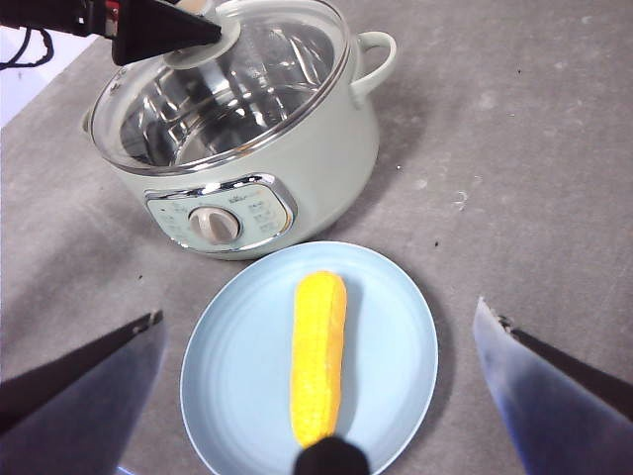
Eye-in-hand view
For the plate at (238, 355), what's the left/right correction for the gripper (millimeters)?
Answer: 71mm to the left
Q: how far are the fingertips from the corn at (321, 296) (millimeters)?
Answer: approximately 209mm
Would a 200mm advance of the TCP along its approach vector fall short of the lid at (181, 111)?
Answer: yes
From the wrist cam's point of view, where is the lid relative to the gripper's aim, horizontally and vertically (millimeters)?
Answer: 152mm to the left, then 24mm up
In this camera frame, is the plate above or below where the gripper is pointing, i.e. should it move up or down?
Answer: down
Tell me whether the jaws would still fall short of the plate once pushed 500mm along their axis.
Answer: no
